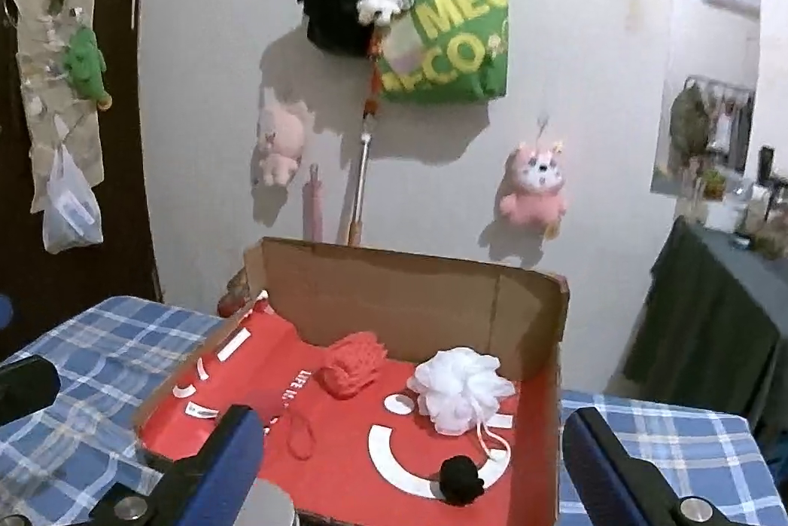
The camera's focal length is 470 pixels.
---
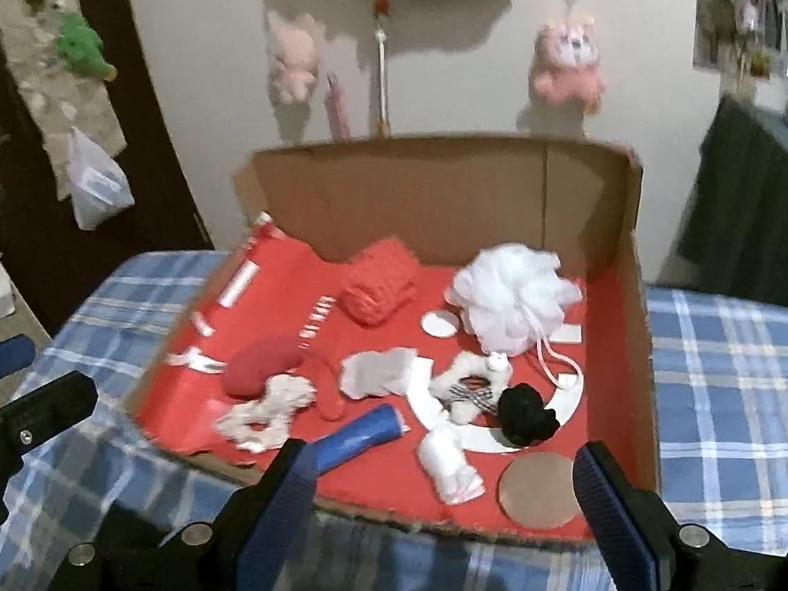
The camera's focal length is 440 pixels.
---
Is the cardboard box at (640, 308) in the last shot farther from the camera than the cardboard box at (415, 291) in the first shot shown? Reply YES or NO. NO
